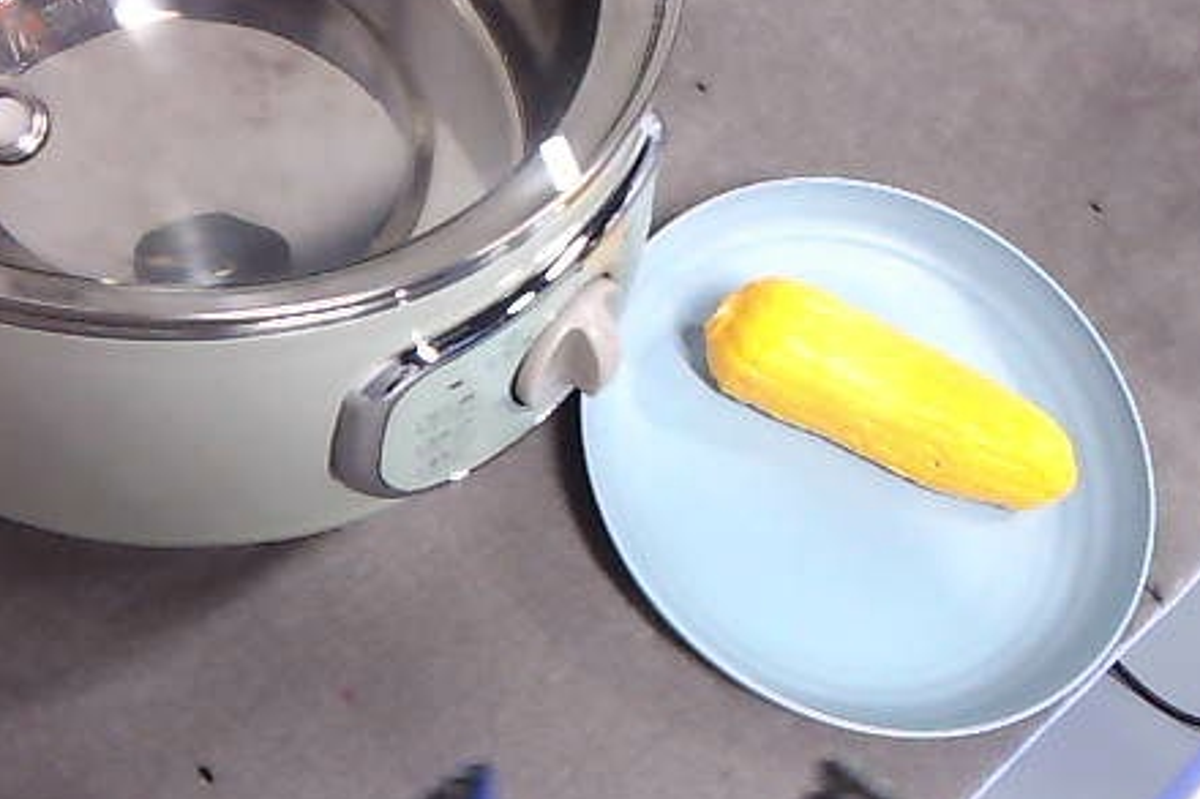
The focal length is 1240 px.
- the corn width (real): 0.04m.
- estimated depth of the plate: 0.40m.
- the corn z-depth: 0.39m.
